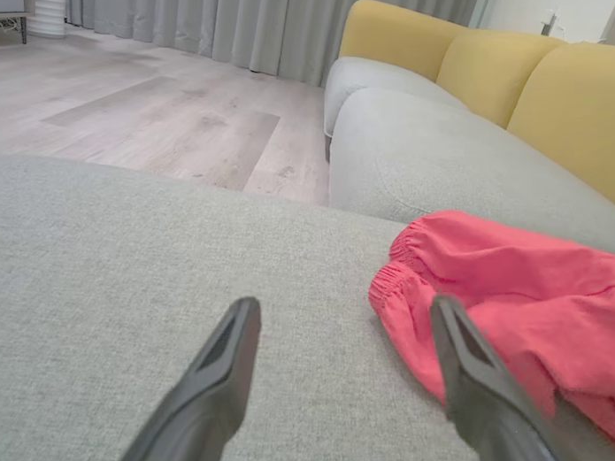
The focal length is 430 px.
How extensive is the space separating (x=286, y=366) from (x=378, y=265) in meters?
0.14

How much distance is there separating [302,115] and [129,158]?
1295 millimetres

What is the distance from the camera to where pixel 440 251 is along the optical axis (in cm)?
27.2

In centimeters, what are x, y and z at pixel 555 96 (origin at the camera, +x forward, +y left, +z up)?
(131.2, -76.6, 41.8)

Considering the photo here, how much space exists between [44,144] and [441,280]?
56.47 inches

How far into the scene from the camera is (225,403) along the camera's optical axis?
7.8 cm

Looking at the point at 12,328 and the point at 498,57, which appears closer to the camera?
the point at 12,328

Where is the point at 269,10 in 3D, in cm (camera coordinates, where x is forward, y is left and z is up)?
(343.0, 27.7, 164.9)

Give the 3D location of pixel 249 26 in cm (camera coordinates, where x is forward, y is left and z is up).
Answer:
(349.7, 43.1, 155.7)

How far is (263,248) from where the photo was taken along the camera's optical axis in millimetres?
314

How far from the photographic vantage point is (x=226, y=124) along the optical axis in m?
2.01

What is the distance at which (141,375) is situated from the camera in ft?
0.63

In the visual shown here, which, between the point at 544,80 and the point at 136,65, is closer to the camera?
the point at 544,80

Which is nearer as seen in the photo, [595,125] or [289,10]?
[595,125]

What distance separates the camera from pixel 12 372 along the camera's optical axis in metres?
0.18

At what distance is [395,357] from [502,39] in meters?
2.02

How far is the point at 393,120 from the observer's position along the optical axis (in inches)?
40.41

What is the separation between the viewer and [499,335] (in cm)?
19.7

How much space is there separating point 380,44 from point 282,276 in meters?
2.71

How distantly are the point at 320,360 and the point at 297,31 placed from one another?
3653 mm

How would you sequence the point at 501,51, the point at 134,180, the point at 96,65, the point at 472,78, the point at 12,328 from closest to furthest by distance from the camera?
1. the point at 12,328
2. the point at 134,180
3. the point at 501,51
4. the point at 472,78
5. the point at 96,65

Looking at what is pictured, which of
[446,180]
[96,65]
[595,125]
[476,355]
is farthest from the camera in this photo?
[96,65]

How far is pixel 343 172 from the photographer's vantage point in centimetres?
96.5
